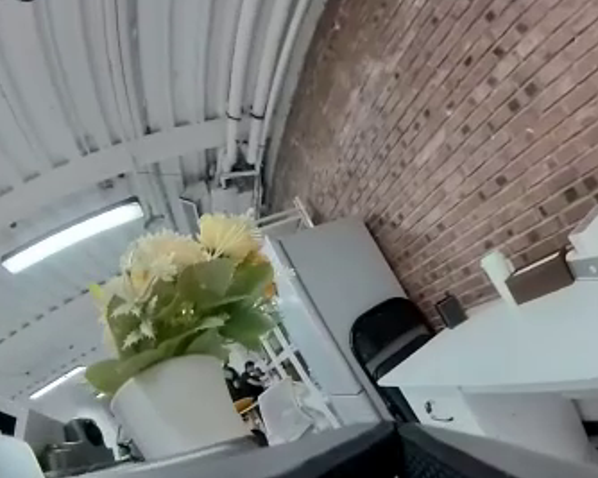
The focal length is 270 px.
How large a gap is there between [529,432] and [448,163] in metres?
1.084

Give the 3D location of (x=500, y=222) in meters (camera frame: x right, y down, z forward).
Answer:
(0.757, -0.094, 0.861)

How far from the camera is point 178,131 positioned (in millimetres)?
2320

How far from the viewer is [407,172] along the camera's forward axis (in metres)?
1.251

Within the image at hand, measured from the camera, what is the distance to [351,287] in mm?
1356

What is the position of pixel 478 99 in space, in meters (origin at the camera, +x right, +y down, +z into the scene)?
(0.609, -0.551, 0.823)

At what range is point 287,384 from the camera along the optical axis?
241.9 centimetres

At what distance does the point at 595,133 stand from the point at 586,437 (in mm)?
1197

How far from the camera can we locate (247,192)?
9.481ft

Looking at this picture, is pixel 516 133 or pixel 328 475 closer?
pixel 328 475

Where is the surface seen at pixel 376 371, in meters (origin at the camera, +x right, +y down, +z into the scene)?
(0.337, 0.612, 1.119)

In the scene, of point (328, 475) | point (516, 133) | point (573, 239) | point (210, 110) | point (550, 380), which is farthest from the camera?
point (210, 110)

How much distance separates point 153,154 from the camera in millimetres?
2252

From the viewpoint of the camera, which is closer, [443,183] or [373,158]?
[443,183]

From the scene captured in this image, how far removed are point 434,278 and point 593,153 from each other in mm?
928

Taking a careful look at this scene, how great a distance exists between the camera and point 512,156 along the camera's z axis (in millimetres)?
759

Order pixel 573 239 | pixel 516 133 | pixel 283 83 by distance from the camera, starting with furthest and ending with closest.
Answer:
pixel 283 83 > pixel 516 133 > pixel 573 239

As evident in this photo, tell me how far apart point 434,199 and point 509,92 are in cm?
55.6

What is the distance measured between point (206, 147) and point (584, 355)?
2610 millimetres

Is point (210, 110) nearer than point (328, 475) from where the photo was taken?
No

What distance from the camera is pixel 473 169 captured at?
91.9 centimetres

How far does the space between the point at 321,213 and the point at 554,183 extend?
1640 millimetres

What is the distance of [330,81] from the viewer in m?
1.593
